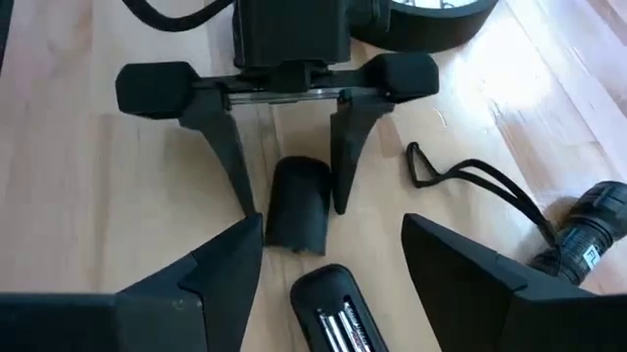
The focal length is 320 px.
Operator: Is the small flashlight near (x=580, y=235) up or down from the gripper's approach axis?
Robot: down
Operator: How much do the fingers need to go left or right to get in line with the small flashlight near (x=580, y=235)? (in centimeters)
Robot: 17.2 cm to the right
